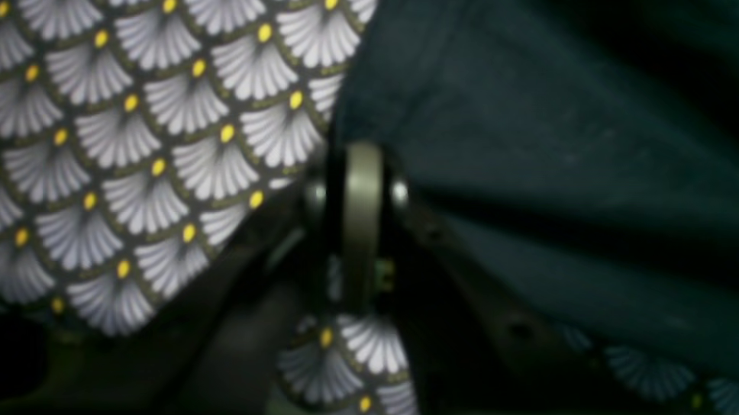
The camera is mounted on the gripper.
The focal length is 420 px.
distance from camera to the spot at pixel (237, 8) (cm)? Roughly is fine. -> About 15 cm.
i need the depth for the spot at pixel (217, 53)
(Unit: cm) Roughly is fine. -> About 15 cm.
depth of the spot at pixel (45, 55)
(Unit: cm) Roughly is fine. -> About 14 cm.
Give me the range from the camera to the spot at pixel (410, 56). (Unit: cm) Roughly is fine. -> About 14 cm.
The spot at pixel (453, 156) is less than 20 cm from camera, true? -> Yes.
How far does the spot at pixel (410, 56) sit from the spot at pixel (217, 53) (cm)? Roughly is fine. -> About 7 cm.
What is the distance between the spot at pixel (45, 55) and the spot at pixel (237, 8), measured point to point (cm)? Roughly is fine. -> About 7 cm.
